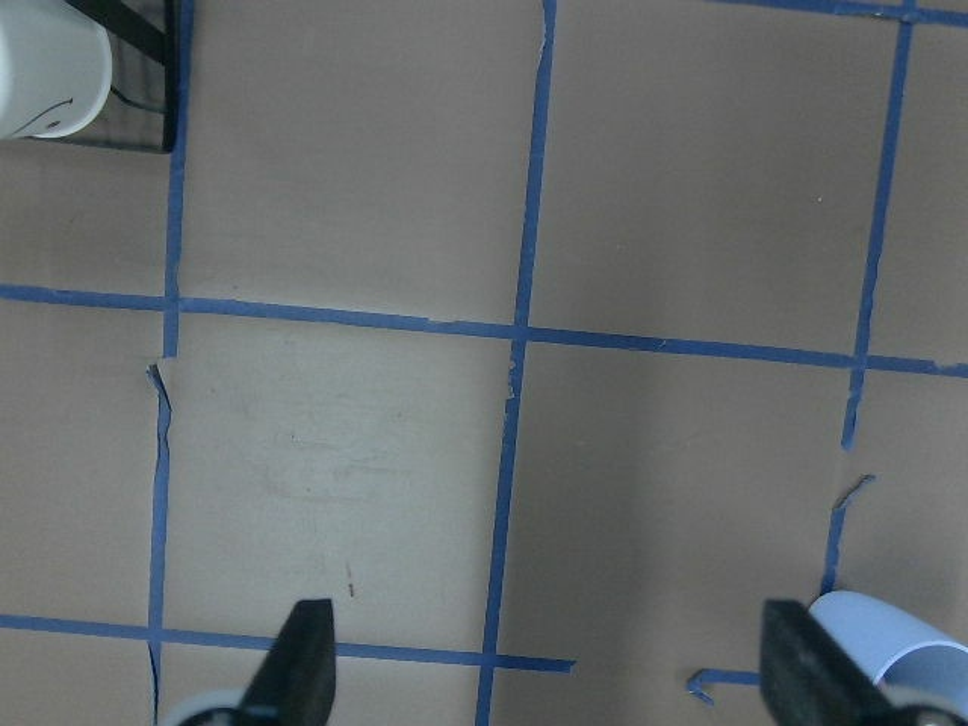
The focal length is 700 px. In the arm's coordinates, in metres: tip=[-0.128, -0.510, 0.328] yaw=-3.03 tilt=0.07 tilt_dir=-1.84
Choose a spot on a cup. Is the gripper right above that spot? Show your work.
Cup: pixel (923, 666)
Where the gripper would land: (497, 426)
Gap right in the image ≈ 0.275 m
Gap up in the image ≈ -0.158 m
Image right, in the arm's axes = (cos(yaw), sin(yaw)) = (cos(-3.03), sin(-3.03)) = (-0.994, -0.111)
Image up, in the arm's axes = (-sin(yaw), cos(yaw)) = (0.111, -0.994)
Move = gap right * image right + gap up * image up = 0.275 * (-0.994, -0.111) + (-0.158) * (0.111, -0.994) = (-0.291, 0.127) m
Goal = tip + move = (-0.128, -0.510) + (-0.291, 0.127) = (-0.419, -0.383) m
Distance to move = sqrt((-0.291)^2 + 0.127^2) = 0.318 m
Lined up (within 0.02 m)? 0.318 >= 0.02, so no
